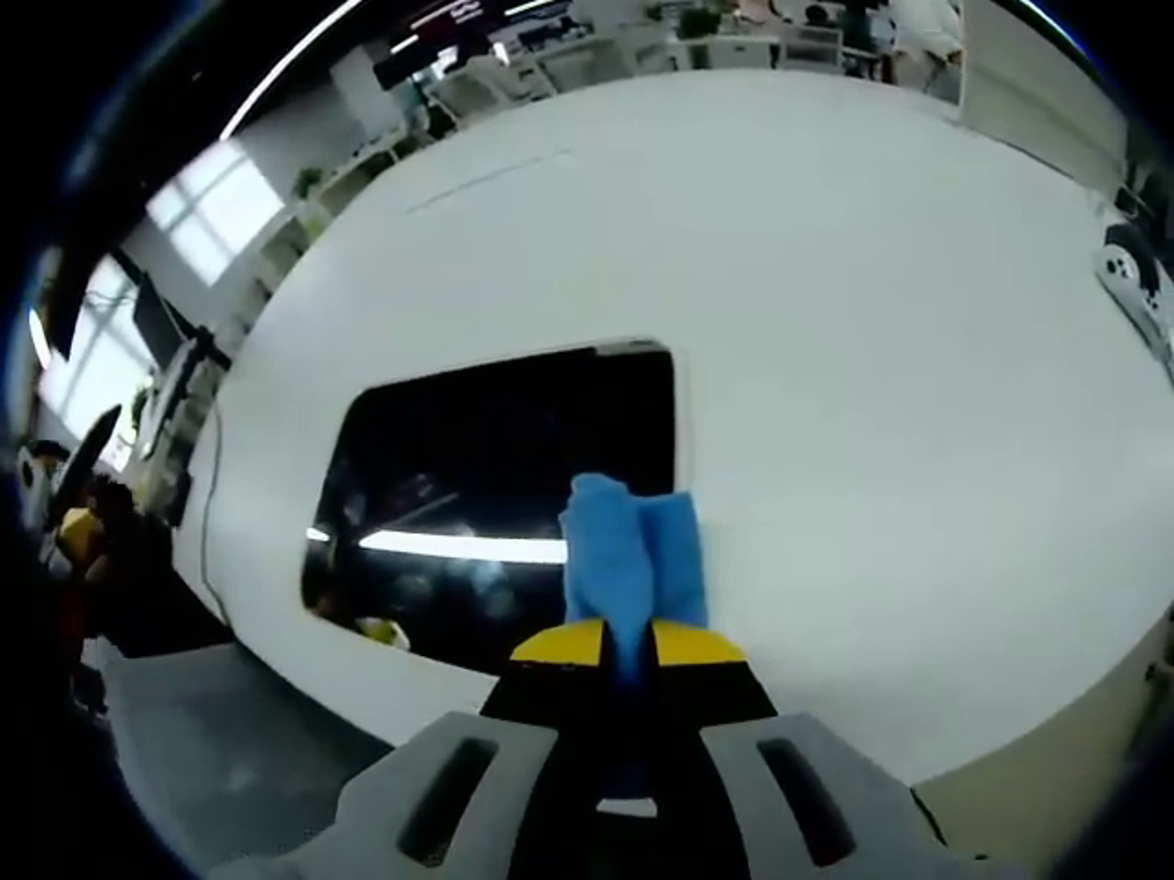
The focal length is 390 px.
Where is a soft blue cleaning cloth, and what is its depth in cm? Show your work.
Location: (633, 549)
Endpoints: (566, 582), (701, 570)
Apparent size = sqrt((701 - 566)**2 + (582 - 570)**2) = 136 px
Physical size ~ 4.1 cm
Distance = focal length * physical size / apparent size = 390 * 4.1 / 136 = 11.8 cm
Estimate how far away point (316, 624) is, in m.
0.17
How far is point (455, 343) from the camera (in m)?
0.23
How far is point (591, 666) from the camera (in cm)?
7.7
